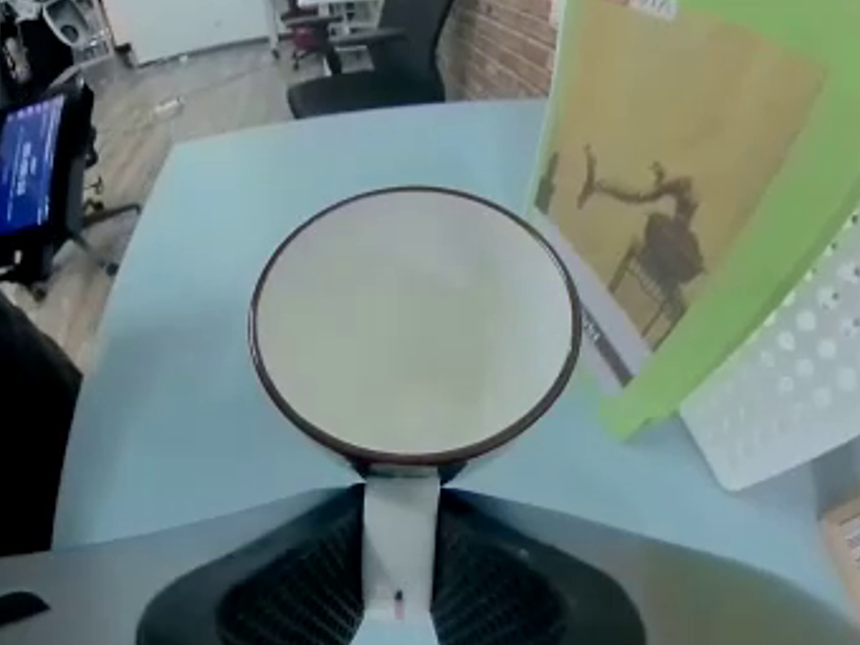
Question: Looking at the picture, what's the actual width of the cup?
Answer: 8.3 cm.

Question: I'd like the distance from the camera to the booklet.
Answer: 11.1 cm.

